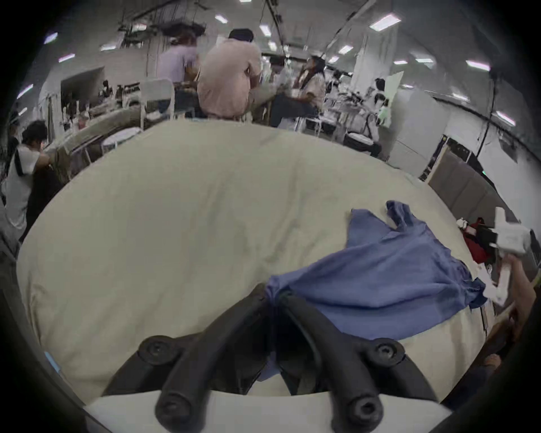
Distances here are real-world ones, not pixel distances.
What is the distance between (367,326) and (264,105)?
78.60 inches

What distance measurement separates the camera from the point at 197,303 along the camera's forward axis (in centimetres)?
16.5

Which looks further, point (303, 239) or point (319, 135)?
point (319, 135)

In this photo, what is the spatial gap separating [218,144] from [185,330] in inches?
21.88

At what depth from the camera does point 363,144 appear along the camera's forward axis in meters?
2.35

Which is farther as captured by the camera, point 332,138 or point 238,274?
point 332,138

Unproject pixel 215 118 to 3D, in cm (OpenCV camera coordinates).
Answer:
(-41.4, -74.2, 101.9)

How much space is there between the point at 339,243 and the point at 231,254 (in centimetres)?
19.1

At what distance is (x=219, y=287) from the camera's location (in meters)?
0.19

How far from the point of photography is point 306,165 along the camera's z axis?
1.618 ft

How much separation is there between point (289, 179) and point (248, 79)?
1147 millimetres

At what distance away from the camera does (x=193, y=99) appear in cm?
114.2

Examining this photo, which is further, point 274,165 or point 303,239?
point 274,165

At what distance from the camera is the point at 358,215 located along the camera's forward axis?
340 millimetres

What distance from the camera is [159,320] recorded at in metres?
0.14

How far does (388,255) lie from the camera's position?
24.7 centimetres

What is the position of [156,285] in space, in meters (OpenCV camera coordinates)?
(-0.152, 0.091, 0.166)

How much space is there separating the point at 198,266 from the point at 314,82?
1962mm

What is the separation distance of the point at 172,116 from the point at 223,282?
57.37 inches

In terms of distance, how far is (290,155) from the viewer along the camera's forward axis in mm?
529

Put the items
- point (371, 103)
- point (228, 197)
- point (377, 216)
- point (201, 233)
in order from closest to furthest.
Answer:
point (201, 233) < point (228, 197) < point (377, 216) < point (371, 103)

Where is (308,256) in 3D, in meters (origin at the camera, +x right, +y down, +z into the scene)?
(0.060, 0.063, 0.247)

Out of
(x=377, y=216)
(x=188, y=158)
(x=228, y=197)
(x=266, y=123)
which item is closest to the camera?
(x=228, y=197)
